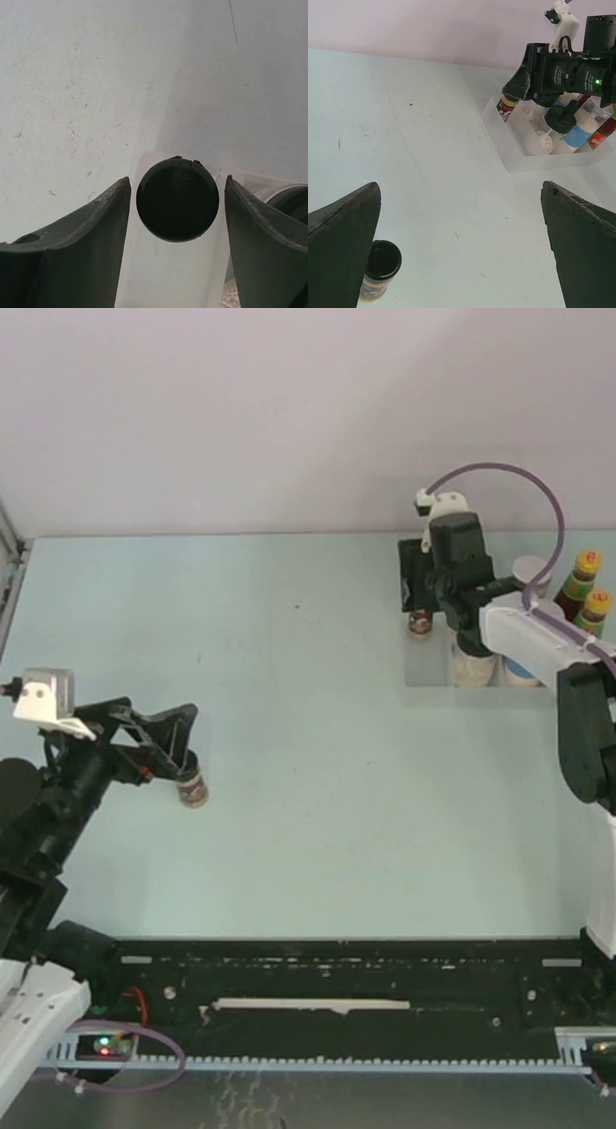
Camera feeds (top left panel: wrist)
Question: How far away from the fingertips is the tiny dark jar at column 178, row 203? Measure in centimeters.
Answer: 1.7 cm

